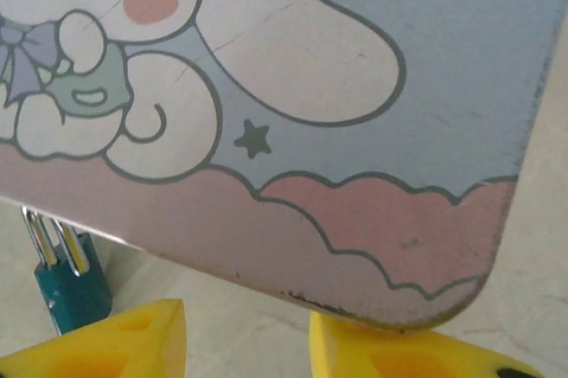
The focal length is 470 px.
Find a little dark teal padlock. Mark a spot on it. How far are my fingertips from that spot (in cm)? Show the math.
Where the fingertips would meet: pixel (246, 322), depth ≈ 9.3 cm
Little dark teal padlock: pixel (69, 273), depth ≈ 13.7 cm
Forward = object depth - fingertip depth = 13.7 - 9.3 = 4.4 cm
Right of the fingertips ≈ -5.2 cm
Down from the fingertips ≈ 0.2 cm
Distance = sqrt(forward^2 + right^2 + down^2) = sqrt(4.4^2 + (-5.2)^2 + 0.2^2) = 6.8 cm
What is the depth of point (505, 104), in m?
0.066
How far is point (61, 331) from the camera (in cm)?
13.5
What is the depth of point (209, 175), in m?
0.073
